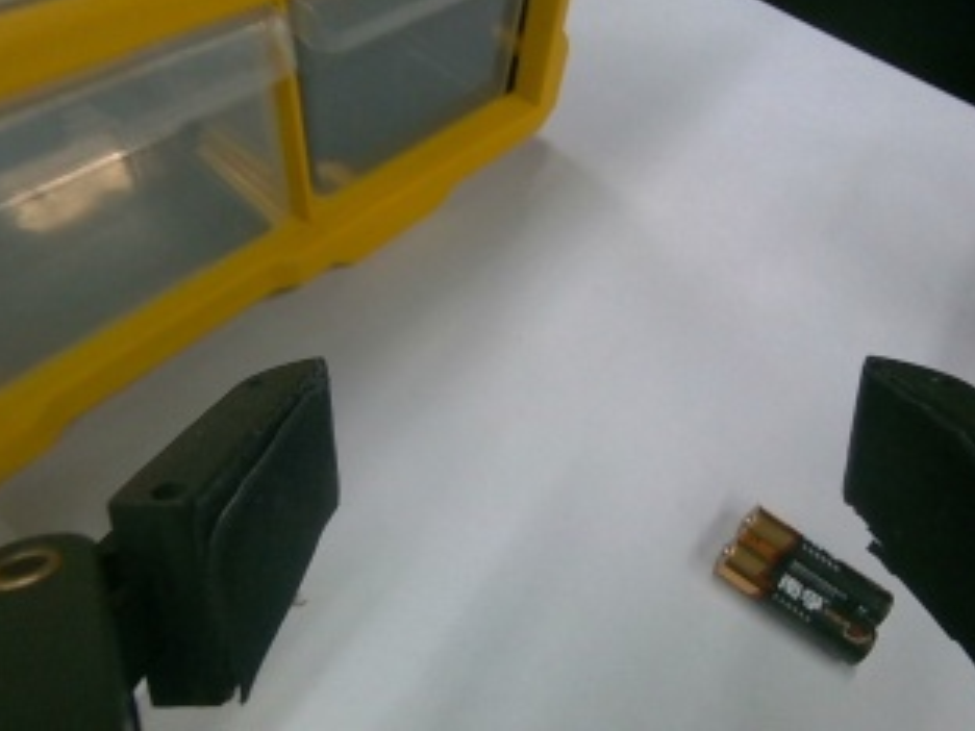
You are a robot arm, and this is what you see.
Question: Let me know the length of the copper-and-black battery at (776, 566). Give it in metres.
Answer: It measures roughly 0.049 metres.

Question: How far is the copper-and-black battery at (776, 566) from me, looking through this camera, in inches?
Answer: Roughly 8.3 inches from the viewpoint.

